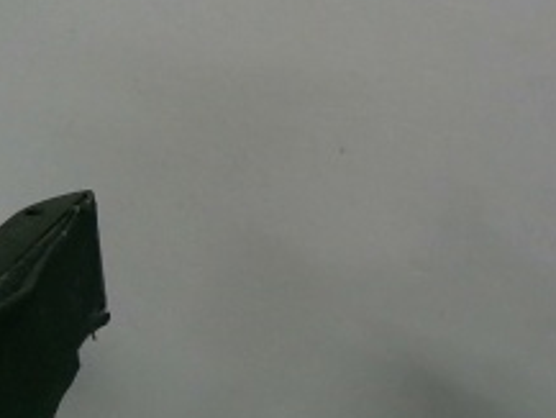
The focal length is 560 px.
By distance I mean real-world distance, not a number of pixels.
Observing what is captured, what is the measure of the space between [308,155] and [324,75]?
0.03m

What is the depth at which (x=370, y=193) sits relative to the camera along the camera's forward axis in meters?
0.15

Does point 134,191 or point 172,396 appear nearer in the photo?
point 172,396

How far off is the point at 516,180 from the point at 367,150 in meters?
0.04

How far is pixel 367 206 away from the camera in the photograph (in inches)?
5.80

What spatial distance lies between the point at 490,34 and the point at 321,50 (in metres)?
0.06

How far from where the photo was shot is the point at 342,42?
0.571ft

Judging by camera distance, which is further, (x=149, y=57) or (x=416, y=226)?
(x=149, y=57)

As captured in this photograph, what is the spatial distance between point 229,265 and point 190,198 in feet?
0.07

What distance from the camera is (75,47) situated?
0.547 feet

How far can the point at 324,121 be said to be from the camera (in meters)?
0.16

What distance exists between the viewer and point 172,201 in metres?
0.14

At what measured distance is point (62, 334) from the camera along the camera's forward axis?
0.08 metres

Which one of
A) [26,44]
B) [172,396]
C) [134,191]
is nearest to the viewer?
[172,396]

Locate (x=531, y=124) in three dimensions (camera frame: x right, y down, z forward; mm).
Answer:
(76, -25, 164)

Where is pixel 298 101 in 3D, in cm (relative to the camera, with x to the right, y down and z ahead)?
(0.6, -3.2, 16.2)

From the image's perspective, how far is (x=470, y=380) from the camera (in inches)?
5.04

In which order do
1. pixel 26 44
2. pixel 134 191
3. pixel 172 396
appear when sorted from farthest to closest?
pixel 26 44 > pixel 134 191 > pixel 172 396

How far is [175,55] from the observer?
16.8cm

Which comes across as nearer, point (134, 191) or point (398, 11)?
point (134, 191)

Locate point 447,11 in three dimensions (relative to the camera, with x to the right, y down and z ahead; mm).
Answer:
(57, -67, 184)

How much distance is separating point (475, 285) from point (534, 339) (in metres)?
0.02

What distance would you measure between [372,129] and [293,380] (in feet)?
0.24
